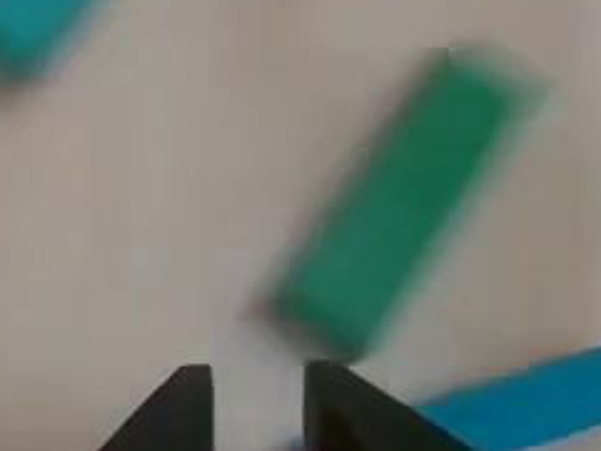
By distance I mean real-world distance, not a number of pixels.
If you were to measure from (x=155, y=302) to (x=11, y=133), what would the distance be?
0.05 metres

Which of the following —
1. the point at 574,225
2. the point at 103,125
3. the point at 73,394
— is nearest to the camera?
the point at 73,394

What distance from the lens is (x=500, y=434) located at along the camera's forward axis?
0.522 feet

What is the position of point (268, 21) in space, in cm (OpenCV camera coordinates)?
(-0.9, -5.0, 20.1)

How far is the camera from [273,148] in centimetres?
19.0

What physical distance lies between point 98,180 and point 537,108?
0.357ft

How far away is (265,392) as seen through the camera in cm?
17.2

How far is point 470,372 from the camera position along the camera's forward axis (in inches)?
7.27

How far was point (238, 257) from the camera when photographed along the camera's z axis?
18.0 cm

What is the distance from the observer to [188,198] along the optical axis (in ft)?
0.60

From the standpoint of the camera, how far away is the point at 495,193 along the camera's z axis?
7.90 inches

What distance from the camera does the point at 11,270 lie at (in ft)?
0.55

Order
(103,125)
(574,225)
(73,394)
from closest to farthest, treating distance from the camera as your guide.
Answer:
(73,394)
(103,125)
(574,225)

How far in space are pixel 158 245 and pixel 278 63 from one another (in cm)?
5.4

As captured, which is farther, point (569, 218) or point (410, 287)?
point (569, 218)

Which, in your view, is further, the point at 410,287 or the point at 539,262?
the point at 539,262

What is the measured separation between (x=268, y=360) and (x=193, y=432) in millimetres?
92

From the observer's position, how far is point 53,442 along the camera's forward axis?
0.518 feet

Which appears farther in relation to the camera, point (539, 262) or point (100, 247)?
point (539, 262)

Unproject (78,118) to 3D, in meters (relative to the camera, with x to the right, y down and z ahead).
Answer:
(-0.051, -0.024, 0.181)

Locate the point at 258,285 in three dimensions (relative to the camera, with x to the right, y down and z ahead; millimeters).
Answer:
(-10, 13, 179)

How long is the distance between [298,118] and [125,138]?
41mm

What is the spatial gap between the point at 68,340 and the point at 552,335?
0.354 feet
